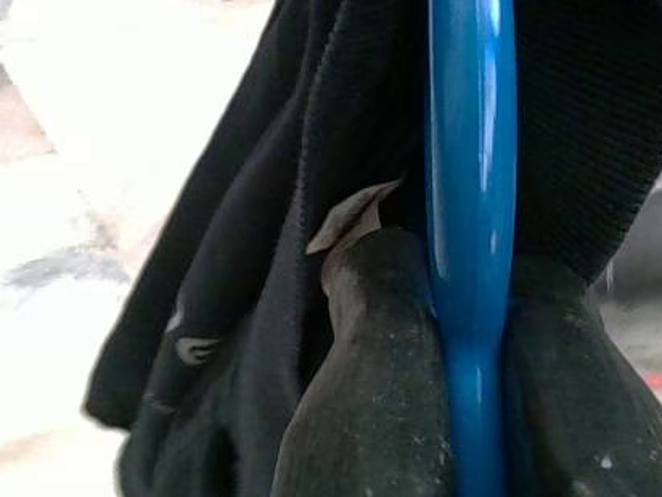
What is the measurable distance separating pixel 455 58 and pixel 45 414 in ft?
2.722

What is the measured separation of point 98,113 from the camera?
3.311 ft

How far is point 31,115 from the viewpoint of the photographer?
3.262ft

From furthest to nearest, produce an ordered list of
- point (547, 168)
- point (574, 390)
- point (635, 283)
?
point (635, 283) > point (547, 168) > point (574, 390)

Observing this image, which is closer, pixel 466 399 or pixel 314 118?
pixel 466 399

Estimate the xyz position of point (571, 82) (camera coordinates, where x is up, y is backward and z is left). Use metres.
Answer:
(0.022, -0.085, -0.032)

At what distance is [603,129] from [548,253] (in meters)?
0.023

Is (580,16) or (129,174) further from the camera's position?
(129,174)

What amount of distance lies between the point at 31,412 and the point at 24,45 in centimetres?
58.0

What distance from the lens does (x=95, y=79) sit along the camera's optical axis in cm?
103.8

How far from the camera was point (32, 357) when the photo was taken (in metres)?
0.825

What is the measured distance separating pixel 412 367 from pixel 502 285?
0.049 feet

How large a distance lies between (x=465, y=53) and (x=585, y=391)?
38 millimetres

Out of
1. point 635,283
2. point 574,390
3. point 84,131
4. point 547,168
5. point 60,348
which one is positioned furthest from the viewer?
point 84,131

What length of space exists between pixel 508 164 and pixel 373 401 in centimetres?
3.0

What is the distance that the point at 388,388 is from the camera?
62 millimetres

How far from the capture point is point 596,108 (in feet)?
0.277

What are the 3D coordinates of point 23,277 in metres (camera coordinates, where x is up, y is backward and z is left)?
(-0.037, -0.874, 0.388)

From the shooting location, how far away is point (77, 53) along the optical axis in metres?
1.058

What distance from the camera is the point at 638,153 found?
0.085 meters

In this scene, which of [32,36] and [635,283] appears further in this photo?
[32,36]

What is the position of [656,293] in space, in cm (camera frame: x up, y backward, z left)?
(-2.3, -30.7, -16.2)

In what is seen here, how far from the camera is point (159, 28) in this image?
1105 mm
